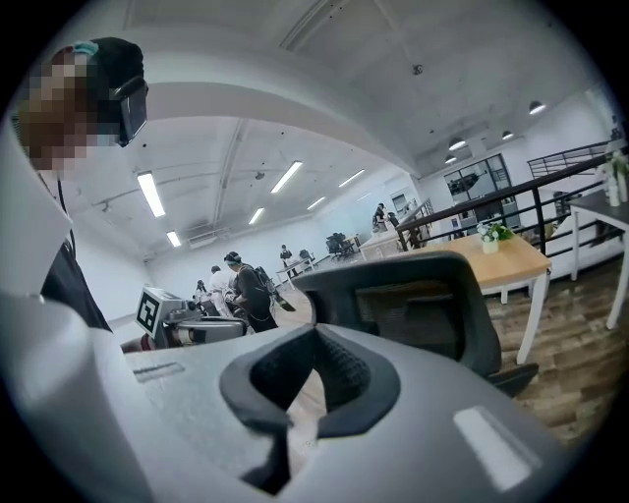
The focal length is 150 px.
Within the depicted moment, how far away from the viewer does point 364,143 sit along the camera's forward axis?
1794 millimetres

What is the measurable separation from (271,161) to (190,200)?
2636 mm

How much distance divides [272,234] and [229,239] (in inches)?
76.43

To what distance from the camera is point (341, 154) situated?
5007 mm

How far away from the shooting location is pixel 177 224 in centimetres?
402.8

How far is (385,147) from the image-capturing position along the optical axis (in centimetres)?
212.1

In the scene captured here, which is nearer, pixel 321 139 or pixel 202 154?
pixel 202 154

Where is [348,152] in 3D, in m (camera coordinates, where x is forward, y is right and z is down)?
(4.985, 1.291, -3.756)

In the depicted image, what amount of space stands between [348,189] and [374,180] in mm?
1302

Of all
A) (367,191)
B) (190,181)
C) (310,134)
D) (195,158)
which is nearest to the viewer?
(195,158)

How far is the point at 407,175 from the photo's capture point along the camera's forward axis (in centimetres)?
535.7

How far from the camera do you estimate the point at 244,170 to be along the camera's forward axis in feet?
12.002

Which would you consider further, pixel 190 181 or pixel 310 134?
pixel 310 134

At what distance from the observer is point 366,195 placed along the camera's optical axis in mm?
6440

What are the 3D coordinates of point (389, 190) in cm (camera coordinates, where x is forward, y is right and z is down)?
(612.5, 345.3, -281.4)

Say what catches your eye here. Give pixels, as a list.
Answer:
- black railing (530,192)

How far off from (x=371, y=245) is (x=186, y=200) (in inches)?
197.70

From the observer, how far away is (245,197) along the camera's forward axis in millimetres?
5219
